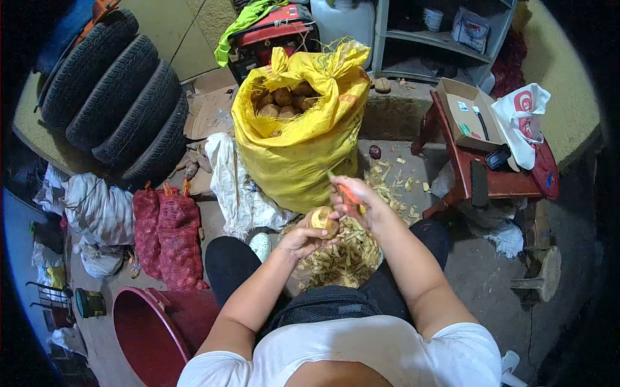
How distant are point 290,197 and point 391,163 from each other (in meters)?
0.579

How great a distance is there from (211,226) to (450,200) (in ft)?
3.691

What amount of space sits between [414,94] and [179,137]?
1.209 meters

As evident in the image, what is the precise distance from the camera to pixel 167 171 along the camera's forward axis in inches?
37.92

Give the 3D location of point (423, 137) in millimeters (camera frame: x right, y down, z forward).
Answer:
(601, -309, 871)

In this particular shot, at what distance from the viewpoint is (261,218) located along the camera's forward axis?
0.819 metres

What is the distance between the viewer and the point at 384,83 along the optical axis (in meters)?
0.670

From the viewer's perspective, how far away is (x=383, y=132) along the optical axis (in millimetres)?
961

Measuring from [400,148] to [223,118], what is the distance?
1001mm

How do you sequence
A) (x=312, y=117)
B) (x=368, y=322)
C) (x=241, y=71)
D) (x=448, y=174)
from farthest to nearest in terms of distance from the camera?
1. (x=448, y=174)
2. (x=241, y=71)
3. (x=312, y=117)
4. (x=368, y=322)

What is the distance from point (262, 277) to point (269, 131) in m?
0.410

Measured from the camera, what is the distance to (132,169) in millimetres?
765

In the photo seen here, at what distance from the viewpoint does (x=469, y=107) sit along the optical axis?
1.719ft

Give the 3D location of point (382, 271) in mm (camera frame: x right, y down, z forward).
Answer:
(202, 201, 482)

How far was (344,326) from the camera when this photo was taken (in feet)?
0.810

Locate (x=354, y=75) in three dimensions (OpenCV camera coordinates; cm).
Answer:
(13.4, -34.6, 48.0)

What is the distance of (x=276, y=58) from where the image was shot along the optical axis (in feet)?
1.760

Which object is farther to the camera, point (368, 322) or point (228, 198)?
point (228, 198)

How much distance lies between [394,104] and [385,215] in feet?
2.042

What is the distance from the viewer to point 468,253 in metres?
0.731

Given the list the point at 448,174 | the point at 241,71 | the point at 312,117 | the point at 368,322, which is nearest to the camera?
the point at 368,322

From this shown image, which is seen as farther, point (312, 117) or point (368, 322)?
point (312, 117)
